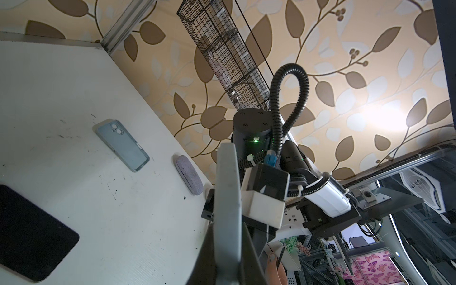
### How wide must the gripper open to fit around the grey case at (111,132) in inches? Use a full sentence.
The physical width of the grey case at (111,132) comes out to 2.9 inches.

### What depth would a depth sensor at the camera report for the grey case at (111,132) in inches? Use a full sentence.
The grey case at (111,132) sits 17.7 inches from the camera.

